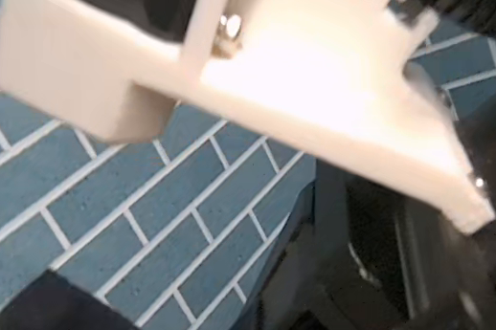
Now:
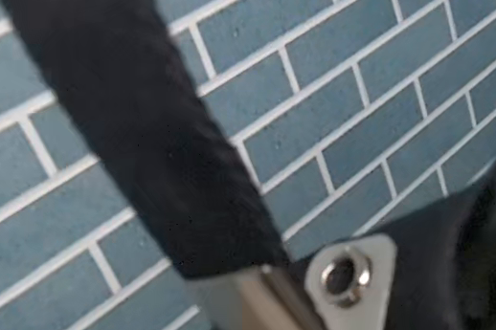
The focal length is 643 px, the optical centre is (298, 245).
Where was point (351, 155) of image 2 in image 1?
[205, 287]
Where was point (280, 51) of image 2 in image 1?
[125, 212]
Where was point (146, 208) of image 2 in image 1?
moved
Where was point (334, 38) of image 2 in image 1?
[172, 191]
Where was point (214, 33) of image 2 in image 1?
[64, 209]
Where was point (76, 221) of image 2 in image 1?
out of view
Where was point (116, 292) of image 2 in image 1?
out of view
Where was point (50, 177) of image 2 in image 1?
out of view
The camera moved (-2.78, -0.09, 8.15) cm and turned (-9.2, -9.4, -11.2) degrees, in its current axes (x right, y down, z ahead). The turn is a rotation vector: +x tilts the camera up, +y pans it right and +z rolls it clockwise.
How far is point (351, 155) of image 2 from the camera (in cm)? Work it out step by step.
Same point in image 1: (205, 287)
Lens distortion: small, but non-square pixels can throw off triangulation
Estimated depth ≈ 54.2 cm
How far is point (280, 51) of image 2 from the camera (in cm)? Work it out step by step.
Same point in image 1: (125, 212)
Lens distortion: small, but non-square pixels can throw off triangulation
Estimated depth ≈ 48.1 cm
